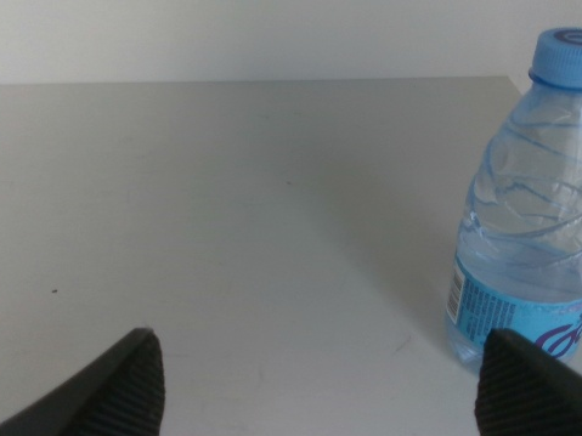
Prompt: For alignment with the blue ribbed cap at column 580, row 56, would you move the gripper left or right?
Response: right

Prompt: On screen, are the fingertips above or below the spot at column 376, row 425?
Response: above

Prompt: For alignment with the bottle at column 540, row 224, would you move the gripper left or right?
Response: right

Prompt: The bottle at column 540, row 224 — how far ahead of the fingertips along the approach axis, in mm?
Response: 106 mm

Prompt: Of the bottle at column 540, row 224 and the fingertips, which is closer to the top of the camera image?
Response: the bottle at column 540, row 224

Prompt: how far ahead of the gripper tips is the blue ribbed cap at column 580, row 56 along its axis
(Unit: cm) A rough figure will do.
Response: 10 cm

